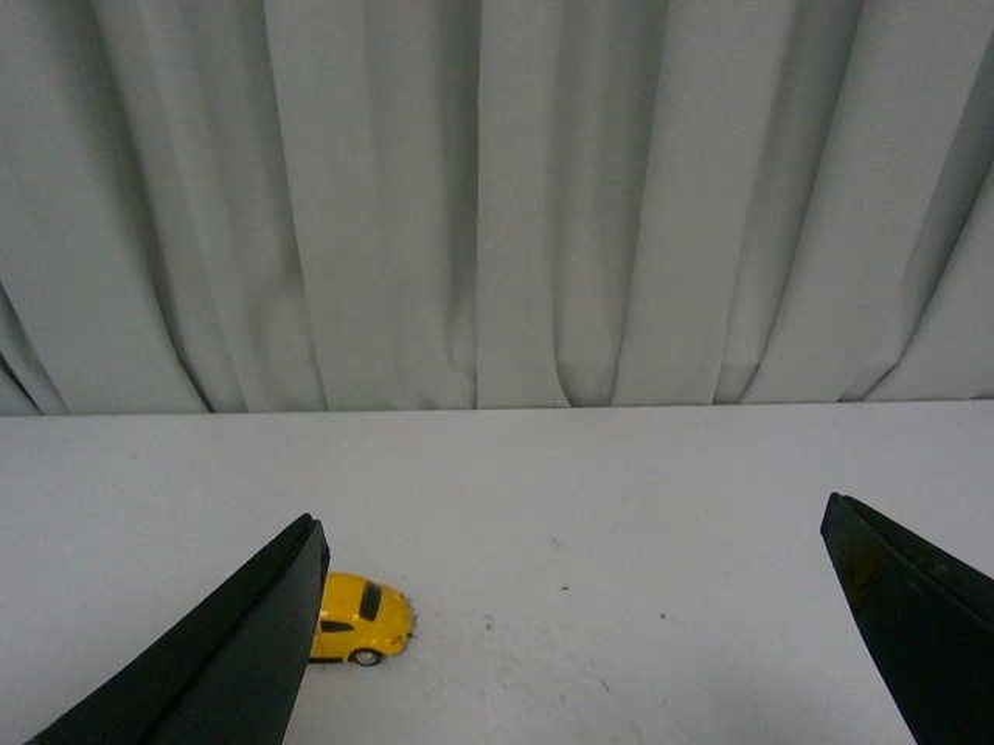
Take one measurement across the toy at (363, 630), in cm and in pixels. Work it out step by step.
Actual span: about 4.6 cm
Endpoints: (357, 661), (374, 582)
Span in pixels = sqrt((374 - 357)^2 + (661 - 582)^2) = 81 px
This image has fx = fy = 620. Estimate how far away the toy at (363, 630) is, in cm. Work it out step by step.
Depth = focal length * actual span / span in pixels = 620 * 4.6 / 81 = 35.2 cm
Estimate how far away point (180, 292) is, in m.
0.48
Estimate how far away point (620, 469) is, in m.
0.53
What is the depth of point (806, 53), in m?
0.39
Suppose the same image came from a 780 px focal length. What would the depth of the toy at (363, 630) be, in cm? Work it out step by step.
Depth = focal length * actual span / span in pixels = 780 * 4.6 / 81 = 44.3 cm
